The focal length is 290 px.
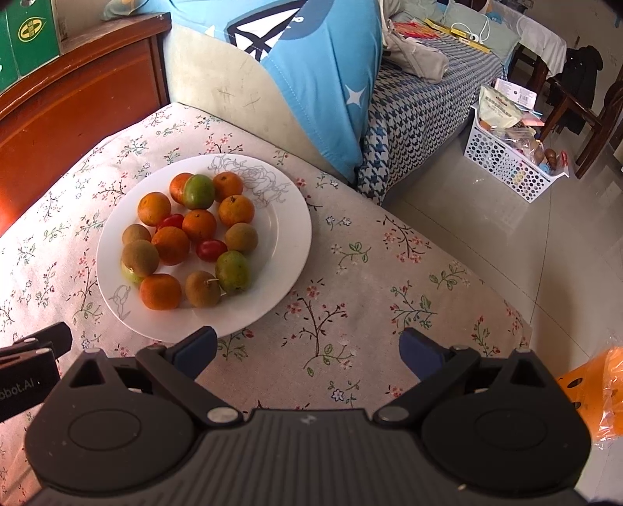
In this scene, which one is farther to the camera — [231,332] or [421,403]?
[231,332]

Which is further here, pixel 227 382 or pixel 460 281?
pixel 460 281

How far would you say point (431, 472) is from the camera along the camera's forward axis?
0.038 metres

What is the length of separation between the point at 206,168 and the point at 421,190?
0.716 meters

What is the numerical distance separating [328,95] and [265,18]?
0.338 ft

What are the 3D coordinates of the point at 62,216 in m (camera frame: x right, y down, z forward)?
(-0.298, -0.055, 0.257)

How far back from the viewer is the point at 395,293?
235 mm

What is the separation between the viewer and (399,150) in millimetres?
468

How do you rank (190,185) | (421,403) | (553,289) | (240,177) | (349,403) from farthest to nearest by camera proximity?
(553,289) → (240,177) → (190,185) → (349,403) → (421,403)

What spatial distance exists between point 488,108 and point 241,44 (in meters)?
0.923

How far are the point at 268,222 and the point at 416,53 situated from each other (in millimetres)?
403

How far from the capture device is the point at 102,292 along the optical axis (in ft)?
0.657

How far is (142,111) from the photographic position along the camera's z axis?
1.158ft

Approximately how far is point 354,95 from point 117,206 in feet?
0.850

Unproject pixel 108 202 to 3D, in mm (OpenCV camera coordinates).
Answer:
(-228, -68, 271)

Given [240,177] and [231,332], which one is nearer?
[231,332]

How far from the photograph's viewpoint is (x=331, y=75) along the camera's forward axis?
0.708 feet

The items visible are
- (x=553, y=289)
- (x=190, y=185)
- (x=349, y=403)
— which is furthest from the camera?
(x=553, y=289)

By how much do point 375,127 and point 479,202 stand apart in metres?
0.708

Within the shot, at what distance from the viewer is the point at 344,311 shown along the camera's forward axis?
22.4 cm

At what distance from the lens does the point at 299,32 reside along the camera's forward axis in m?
0.196

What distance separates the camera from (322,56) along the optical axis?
204mm

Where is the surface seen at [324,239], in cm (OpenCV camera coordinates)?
(1.5, -2.0, 25.8)
